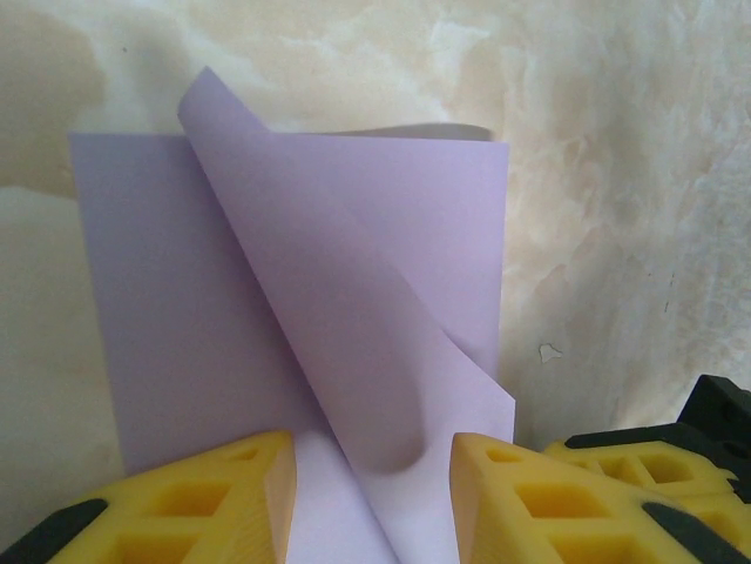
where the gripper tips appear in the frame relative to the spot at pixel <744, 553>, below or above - above
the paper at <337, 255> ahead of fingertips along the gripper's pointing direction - 2 cm
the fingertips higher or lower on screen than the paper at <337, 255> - lower
